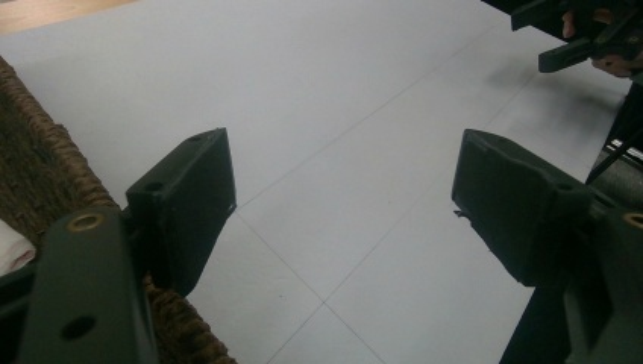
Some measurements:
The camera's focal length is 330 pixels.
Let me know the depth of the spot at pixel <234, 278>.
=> 21.6 centimeters or so.
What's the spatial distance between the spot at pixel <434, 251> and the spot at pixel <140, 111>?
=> Just about 27.4 centimeters.
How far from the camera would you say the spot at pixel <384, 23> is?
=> It's 44.5 centimeters away.
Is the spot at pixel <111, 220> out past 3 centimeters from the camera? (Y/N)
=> Y
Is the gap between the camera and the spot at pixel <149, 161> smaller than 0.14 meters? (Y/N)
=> N
